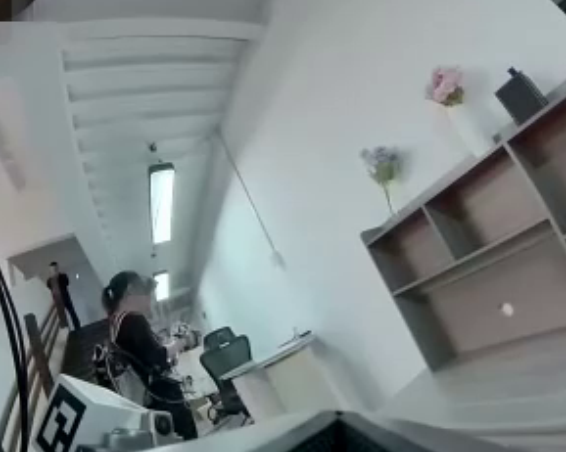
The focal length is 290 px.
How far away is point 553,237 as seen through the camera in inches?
23.88

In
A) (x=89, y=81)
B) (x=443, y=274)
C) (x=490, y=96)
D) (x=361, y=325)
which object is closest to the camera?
(x=490, y=96)

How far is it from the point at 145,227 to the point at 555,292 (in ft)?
11.794

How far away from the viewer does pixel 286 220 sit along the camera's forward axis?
6.035ft

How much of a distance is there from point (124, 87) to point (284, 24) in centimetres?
109.2

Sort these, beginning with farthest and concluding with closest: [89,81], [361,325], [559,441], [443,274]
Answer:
[89,81] > [361,325] > [443,274] > [559,441]

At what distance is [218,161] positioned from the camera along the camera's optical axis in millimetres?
2639

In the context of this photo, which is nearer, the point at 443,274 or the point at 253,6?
the point at 443,274

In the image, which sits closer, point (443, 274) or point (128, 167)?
point (443, 274)

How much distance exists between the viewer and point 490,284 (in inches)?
31.11

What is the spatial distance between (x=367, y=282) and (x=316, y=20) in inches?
49.88

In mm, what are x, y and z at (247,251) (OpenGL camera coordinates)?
(-296, -208, -2482)

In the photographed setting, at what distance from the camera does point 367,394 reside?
4.823 feet

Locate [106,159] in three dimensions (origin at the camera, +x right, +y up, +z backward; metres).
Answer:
(-1.408, 0.550, -2.278)

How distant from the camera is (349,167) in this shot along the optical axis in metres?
1.287

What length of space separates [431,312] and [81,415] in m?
1.117

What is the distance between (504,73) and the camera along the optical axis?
66.5 cm

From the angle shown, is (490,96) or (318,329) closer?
(490,96)

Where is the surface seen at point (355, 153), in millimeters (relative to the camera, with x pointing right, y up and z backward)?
(302, 316, -1241)

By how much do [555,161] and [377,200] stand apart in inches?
26.94

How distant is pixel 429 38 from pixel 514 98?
42.0 centimetres

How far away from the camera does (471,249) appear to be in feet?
2.665

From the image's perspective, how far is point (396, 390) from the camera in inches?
49.48
